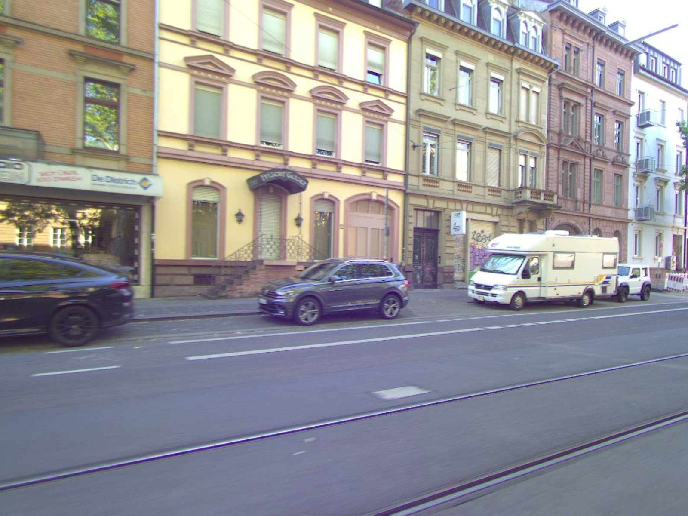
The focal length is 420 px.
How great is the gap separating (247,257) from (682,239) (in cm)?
3910

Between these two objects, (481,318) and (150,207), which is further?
(150,207)

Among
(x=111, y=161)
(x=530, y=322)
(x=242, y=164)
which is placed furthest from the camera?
(x=242, y=164)

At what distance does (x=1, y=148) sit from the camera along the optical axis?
39.5ft

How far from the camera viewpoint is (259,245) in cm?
1681

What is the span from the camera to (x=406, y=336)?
874 centimetres

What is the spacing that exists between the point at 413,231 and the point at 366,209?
117 inches

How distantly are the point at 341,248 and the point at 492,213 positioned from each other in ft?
32.6

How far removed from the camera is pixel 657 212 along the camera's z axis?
33367 mm

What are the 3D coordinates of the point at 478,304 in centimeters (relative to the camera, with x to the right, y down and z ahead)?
(491, 165, 1542)

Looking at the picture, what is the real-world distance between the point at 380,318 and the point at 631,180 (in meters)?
29.2

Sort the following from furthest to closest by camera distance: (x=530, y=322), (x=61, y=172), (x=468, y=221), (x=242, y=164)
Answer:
(x=468, y=221) → (x=242, y=164) → (x=61, y=172) → (x=530, y=322)

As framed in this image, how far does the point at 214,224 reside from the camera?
15897 millimetres

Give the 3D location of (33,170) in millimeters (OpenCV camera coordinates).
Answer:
(-8326, -2246, 11462)

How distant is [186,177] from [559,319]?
1293cm

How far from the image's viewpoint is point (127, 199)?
14.2 meters

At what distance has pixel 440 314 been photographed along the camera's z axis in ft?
43.6

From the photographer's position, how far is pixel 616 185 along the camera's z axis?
30.6 m

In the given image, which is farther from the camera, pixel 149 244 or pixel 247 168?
pixel 247 168

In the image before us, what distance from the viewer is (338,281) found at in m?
11.3

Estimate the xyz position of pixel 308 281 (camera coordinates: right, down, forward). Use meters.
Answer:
(-0.91, 0.57, 10.97)

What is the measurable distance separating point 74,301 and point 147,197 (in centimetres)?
689

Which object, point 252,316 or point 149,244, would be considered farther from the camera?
point 149,244
